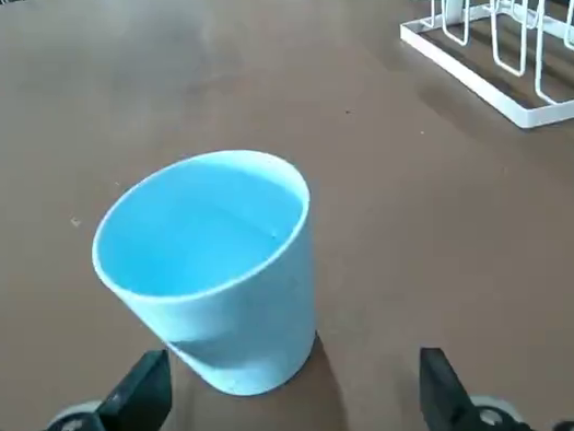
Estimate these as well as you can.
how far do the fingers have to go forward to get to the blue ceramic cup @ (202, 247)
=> About 0.041 m, forward only.
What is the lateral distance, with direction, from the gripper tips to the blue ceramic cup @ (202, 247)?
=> 0.046 m left or so.
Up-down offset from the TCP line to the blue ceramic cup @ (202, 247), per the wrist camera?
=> Approximately 0.030 m up.
